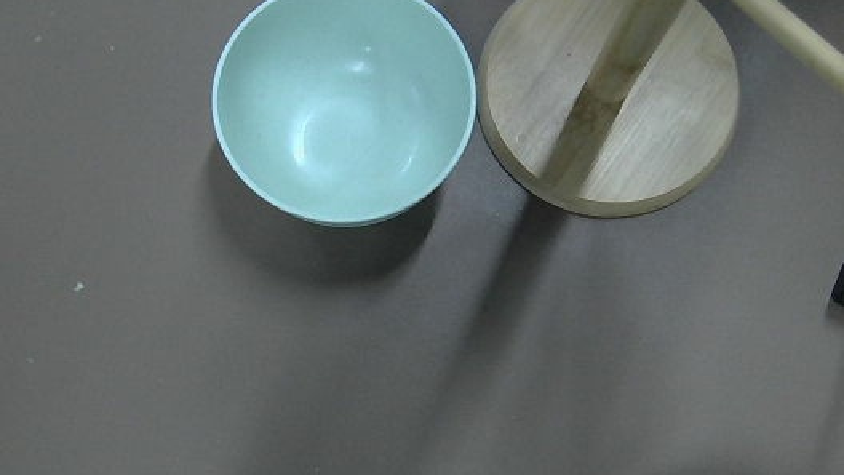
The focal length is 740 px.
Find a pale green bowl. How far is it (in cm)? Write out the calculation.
Location: (346, 85)
Edges: (254, 190), (433, 10)
Size in the image = sqrt((433 - 254)**2 + (190 - 10)**2) = 254 px
Physical size ~ 13.3 cm
Depth = focal length * physical size / size in the image = 740 * 13.3 / 254 = 38.7 cm
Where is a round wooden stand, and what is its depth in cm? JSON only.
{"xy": [665, 139], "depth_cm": 41.8}
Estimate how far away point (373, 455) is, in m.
0.402
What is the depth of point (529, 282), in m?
0.417
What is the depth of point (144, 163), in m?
0.432
